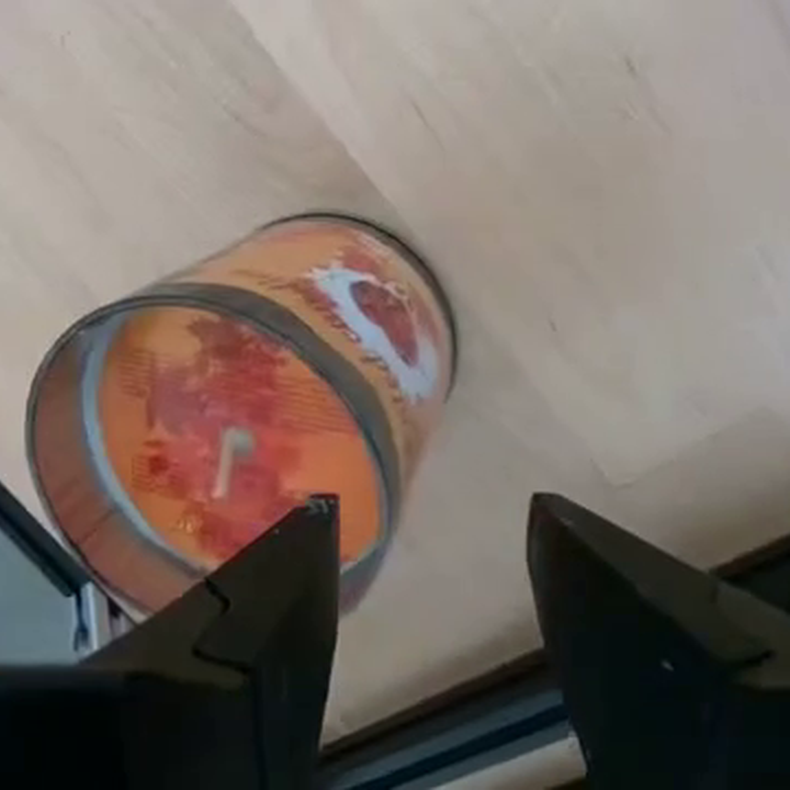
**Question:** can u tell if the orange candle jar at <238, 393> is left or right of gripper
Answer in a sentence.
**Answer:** In this image, the orange candle jar at <238, 393> sits on the gripper's left.

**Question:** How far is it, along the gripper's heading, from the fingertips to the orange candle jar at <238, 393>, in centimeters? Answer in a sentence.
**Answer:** The orange candle jar at <238, 393> lies ahead of the gripper tips, along the gripper axis, by 3.3 centimeters.

